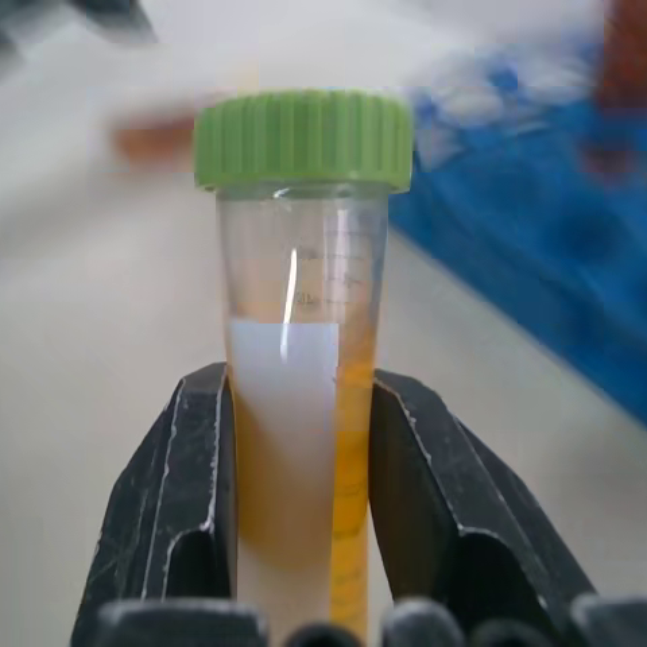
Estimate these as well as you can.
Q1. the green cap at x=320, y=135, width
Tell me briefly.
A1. 0.01m, roughly.

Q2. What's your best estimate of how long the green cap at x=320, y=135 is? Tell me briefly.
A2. I'd guess 0.03m.

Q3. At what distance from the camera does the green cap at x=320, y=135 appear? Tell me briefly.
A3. Its depth is about 0.07m.

